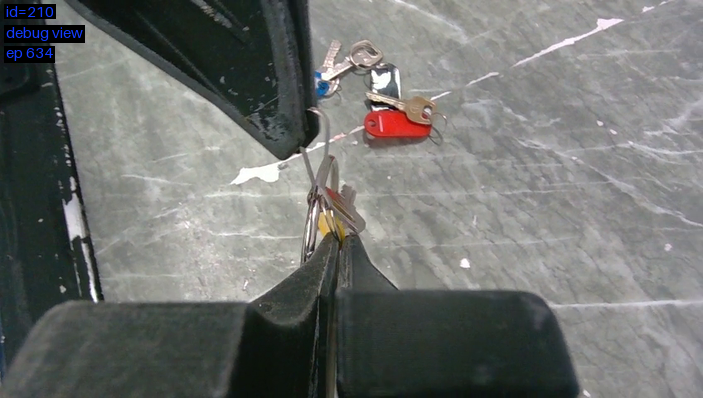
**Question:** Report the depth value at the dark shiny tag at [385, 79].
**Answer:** 26.9 centimetres.

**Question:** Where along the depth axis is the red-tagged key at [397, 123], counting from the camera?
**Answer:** 25.4 centimetres.

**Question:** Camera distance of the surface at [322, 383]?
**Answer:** 6.9 centimetres.

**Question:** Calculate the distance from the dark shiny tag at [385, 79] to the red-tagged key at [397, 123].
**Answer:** 4.0 centimetres.

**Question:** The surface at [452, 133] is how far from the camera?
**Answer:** 25.8 centimetres.

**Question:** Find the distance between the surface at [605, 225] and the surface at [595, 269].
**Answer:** 3.1 centimetres.

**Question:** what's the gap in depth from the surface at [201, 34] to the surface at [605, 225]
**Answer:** 13.1 centimetres.

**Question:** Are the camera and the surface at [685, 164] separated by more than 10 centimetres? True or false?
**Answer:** True.

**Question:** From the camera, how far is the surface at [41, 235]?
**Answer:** 24.4 centimetres.

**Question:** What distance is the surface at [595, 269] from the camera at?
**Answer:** 22.6 centimetres.

